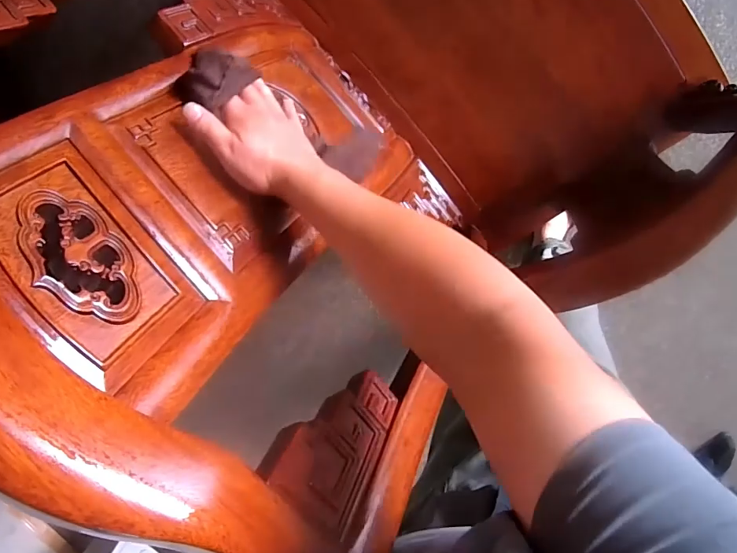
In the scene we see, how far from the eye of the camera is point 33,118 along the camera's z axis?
291 mm

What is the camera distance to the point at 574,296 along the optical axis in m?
0.503

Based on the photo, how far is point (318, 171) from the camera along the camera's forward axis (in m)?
0.406

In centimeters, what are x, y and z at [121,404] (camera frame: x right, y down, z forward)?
(-14.5, 7.3, 25.3)

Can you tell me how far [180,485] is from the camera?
0.248 meters

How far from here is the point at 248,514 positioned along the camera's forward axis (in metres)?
0.271

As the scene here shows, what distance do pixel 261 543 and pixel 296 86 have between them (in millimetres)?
494

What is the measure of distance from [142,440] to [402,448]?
0.838 ft

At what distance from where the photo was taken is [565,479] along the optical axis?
0.197 meters

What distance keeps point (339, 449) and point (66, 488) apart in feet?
0.721

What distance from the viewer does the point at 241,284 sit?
395 millimetres

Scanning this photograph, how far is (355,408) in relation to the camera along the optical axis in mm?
412

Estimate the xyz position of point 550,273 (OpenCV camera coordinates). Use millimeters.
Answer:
(209, -7, 534)

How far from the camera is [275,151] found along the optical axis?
409mm

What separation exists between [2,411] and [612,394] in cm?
33.7

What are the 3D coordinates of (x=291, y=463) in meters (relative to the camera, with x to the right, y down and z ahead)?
(-0.054, 0.134, 0.328)

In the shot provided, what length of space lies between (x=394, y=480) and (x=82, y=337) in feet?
0.927
